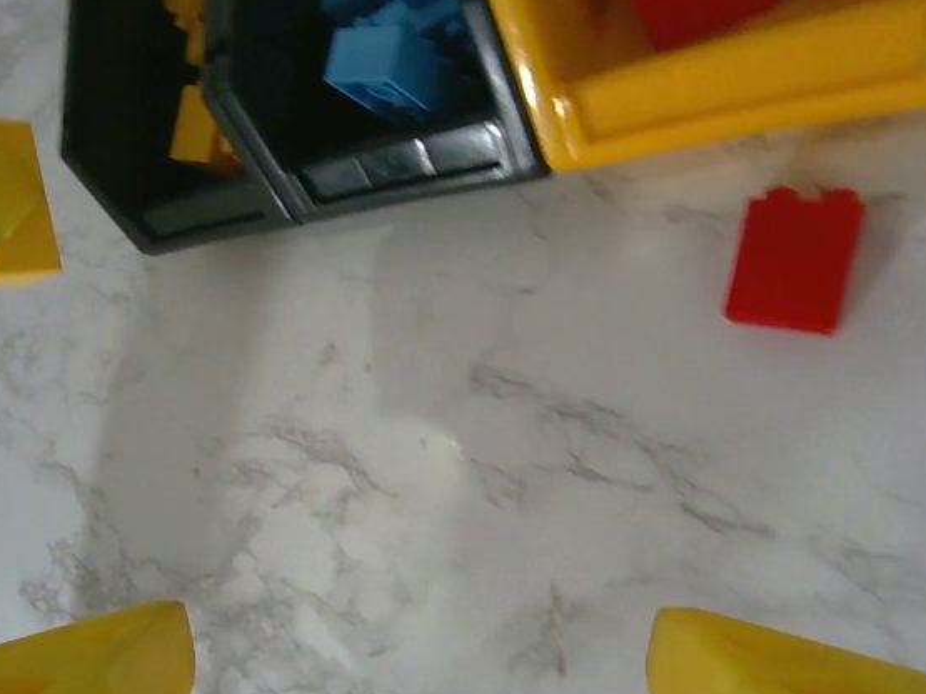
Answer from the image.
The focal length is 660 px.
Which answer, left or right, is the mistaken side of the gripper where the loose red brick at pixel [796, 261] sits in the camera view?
Left
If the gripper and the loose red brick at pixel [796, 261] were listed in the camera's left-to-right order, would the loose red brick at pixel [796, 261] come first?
No
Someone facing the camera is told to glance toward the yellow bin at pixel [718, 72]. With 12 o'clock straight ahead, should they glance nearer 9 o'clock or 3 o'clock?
9 o'clock
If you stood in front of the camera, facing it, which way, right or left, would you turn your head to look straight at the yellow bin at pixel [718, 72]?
Left
